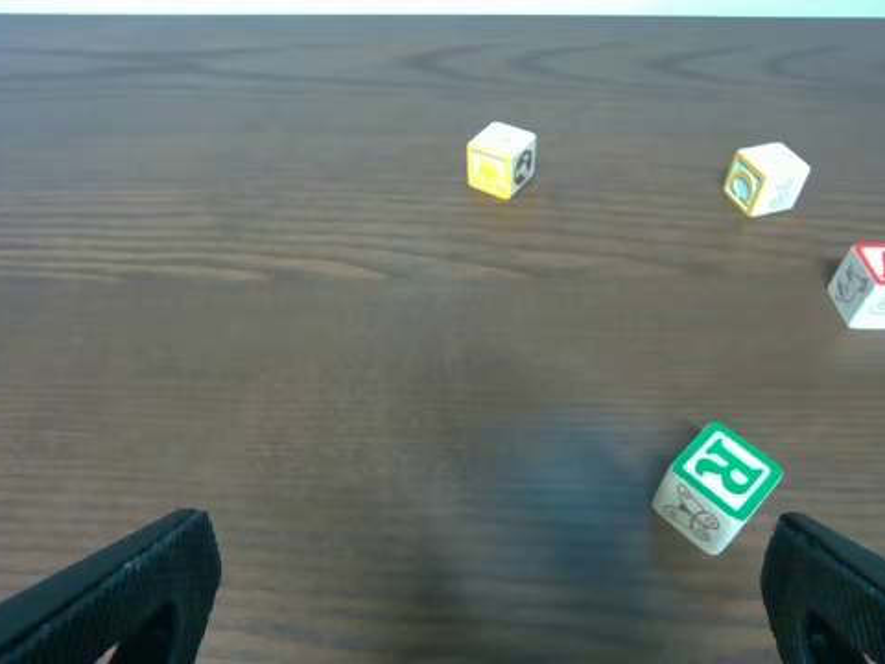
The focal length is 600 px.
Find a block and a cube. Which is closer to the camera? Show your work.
Block: pixel (721, 480), depth ≈ 20.6 cm
Cube: pixel (504, 148), depth ≈ 34.2 cm
Compare the depths: 20.6 < 34.2
Closer: block
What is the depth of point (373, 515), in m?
0.227
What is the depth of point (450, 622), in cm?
20.3
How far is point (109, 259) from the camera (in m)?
0.319
